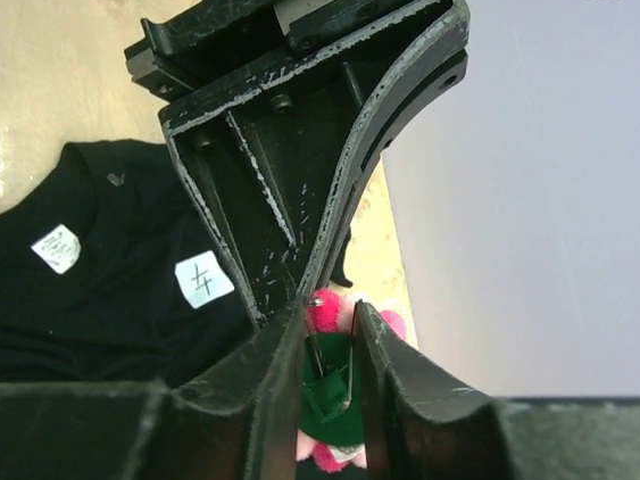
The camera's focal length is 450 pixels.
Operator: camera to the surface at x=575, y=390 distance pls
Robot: 530 millimetres.
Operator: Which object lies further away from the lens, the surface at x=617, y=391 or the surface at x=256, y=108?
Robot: The surface at x=617, y=391.
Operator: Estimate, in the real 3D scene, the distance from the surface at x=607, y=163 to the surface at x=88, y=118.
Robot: 548 millimetres.
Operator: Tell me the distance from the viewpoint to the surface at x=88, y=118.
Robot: 419 millimetres.
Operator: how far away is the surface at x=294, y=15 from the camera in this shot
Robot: 129 millimetres.
